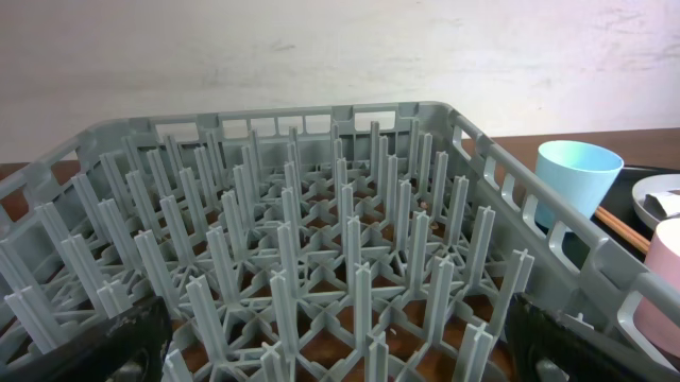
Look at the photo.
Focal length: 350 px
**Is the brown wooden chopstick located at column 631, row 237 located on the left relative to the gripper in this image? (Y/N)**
N

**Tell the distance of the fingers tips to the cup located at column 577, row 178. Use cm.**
34.2cm

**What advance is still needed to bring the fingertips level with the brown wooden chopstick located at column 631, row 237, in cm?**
23.9cm

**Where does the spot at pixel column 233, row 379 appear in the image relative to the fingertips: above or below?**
below

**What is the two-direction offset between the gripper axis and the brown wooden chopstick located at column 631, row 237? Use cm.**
right: 31.3cm, down: 13.4cm

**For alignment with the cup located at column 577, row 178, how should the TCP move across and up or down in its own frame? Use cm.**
right: 23.4cm, down: 6.5cm

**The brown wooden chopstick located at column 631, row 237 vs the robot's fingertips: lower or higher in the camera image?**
higher

